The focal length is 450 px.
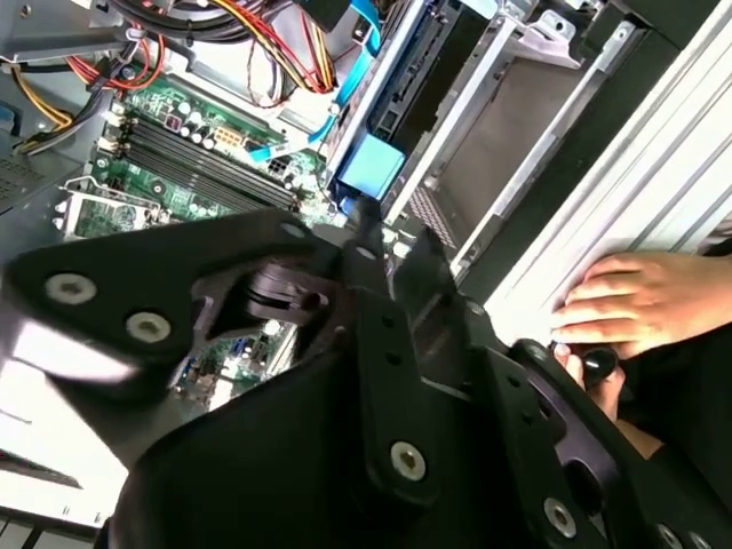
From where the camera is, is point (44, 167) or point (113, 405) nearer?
point (113, 405)

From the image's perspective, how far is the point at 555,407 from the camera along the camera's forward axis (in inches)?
4.30

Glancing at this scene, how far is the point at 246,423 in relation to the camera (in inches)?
2.64

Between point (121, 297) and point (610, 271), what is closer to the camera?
point (121, 297)

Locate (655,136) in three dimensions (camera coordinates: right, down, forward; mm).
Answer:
(247, -115, 380)

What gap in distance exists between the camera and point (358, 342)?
83mm

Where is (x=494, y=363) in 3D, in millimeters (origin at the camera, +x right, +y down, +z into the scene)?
(28, 19, 97)

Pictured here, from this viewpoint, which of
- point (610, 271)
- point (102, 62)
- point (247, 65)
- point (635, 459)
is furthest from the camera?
point (610, 271)

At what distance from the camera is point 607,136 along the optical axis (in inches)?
7.88

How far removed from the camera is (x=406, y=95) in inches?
8.15

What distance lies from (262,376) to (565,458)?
0.388 m

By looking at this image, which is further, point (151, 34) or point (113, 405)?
point (151, 34)

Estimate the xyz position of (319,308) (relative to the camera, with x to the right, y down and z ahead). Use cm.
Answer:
(-1.1, 0.9, 11.2)

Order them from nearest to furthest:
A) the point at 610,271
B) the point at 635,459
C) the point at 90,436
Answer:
the point at 90,436
the point at 635,459
the point at 610,271

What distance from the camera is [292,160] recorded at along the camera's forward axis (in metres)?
0.353

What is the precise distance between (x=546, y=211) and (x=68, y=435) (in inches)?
8.14

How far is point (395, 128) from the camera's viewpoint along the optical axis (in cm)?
21.5

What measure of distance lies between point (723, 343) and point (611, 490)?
0.517 meters

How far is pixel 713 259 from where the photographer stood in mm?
420

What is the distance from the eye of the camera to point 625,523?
0.083 m

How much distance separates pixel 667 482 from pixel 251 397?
86mm

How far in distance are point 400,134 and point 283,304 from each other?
13.4cm

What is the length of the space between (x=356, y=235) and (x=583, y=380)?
0.402m
